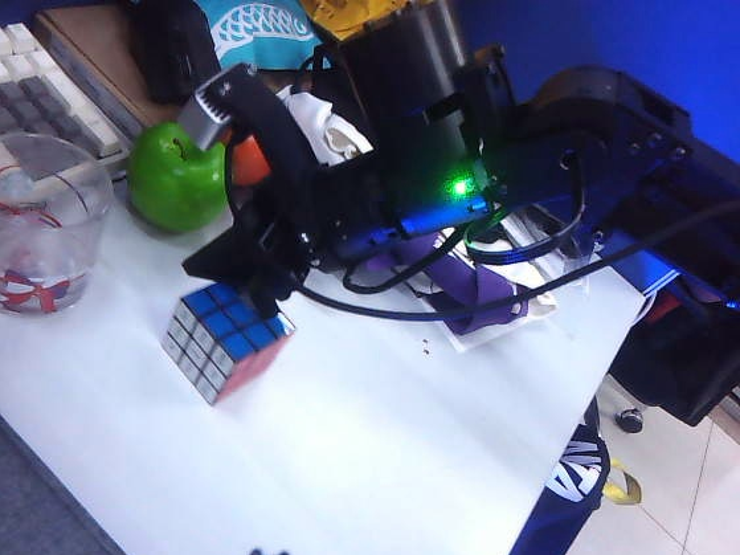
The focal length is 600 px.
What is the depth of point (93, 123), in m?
0.451
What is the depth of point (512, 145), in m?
0.283
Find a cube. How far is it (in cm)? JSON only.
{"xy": [217, 338], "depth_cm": 37.2}
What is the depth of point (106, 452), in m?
0.362
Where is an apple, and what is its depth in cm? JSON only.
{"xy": [176, 179], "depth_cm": 43.7}
